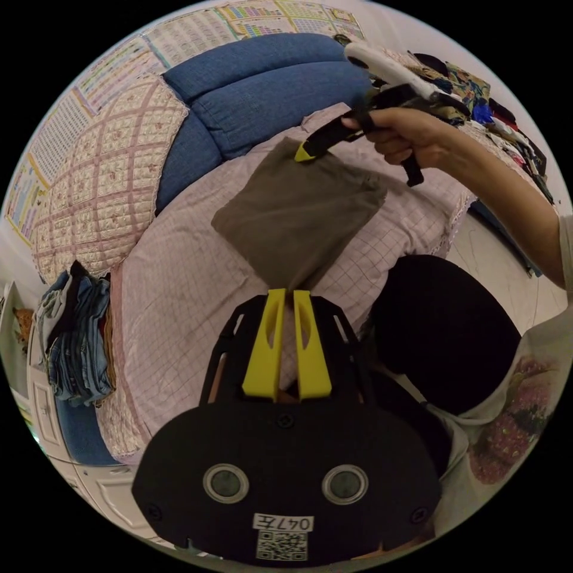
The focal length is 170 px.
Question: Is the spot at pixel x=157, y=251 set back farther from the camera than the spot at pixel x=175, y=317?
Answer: Yes

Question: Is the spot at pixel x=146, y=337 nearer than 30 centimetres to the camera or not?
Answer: No

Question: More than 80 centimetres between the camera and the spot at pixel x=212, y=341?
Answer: No

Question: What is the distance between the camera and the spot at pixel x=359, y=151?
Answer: 57.9 centimetres

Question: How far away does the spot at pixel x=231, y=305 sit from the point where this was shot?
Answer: 43.0 centimetres

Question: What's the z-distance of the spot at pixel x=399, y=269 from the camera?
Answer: 36.2 centimetres

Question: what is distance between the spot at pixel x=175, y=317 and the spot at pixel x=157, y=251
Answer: 46.7 centimetres

